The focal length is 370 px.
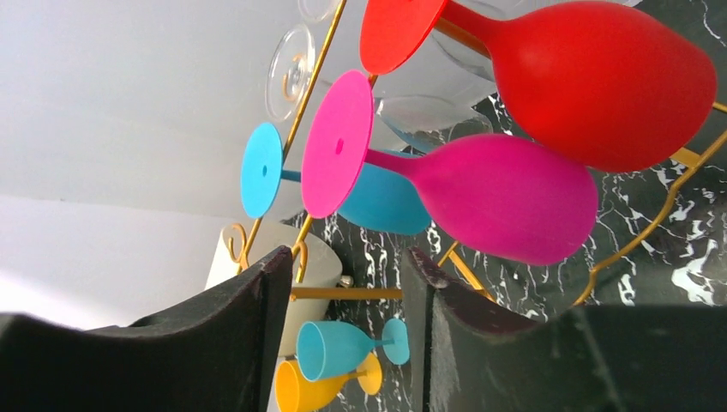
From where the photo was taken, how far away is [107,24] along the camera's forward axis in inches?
15.74

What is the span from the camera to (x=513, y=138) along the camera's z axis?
217 mm

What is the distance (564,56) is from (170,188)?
82.4 cm

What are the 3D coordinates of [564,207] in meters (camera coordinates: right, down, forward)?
(0.118, -0.002, 0.219)

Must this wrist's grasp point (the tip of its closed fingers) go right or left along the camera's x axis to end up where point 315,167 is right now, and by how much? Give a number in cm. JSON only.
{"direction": "left", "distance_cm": 1.9}

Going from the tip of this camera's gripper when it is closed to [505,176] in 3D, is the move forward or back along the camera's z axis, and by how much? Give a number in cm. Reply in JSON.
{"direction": "forward", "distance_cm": 5.7}

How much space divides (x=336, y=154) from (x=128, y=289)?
852mm

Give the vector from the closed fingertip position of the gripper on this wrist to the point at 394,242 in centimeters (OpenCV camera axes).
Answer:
(6.2, 4.0, 51.3)

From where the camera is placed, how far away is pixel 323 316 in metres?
0.745

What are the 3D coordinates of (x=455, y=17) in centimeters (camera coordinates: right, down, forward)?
(4.2, -8.9, 17.1)

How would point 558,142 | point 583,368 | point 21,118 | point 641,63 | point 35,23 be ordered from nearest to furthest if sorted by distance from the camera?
1. point 583,368
2. point 641,63
3. point 558,142
4. point 35,23
5. point 21,118

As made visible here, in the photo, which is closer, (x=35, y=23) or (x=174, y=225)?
(x=35, y=23)

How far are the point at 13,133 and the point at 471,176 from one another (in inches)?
28.03

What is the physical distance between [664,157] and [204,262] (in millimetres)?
952

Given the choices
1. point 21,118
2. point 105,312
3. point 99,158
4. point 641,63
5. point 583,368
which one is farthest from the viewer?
point 105,312

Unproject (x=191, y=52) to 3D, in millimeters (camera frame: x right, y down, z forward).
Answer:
(-208, -189, 445)

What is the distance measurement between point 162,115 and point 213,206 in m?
0.400

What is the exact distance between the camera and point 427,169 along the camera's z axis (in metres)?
0.209

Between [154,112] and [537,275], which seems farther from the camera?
[154,112]

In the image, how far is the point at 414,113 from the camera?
0.332m

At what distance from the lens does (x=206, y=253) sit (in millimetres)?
953

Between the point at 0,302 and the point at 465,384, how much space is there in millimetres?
975

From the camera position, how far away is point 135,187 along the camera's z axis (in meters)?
0.787

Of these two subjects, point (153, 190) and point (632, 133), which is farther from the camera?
point (153, 190)

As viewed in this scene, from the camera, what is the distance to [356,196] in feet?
1.083

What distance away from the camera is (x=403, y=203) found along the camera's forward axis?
13.69 inches

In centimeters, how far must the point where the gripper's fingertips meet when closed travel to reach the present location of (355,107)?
7.0
